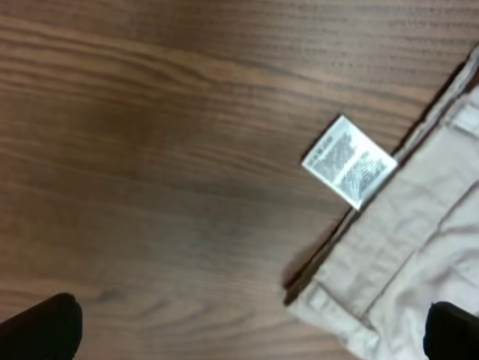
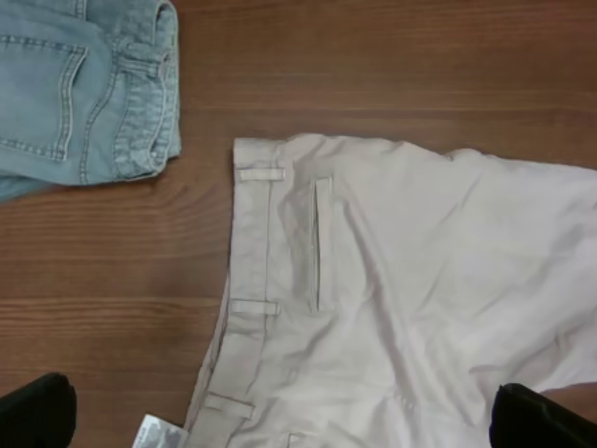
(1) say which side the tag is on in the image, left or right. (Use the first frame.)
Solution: right
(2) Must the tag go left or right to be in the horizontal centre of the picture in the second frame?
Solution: right
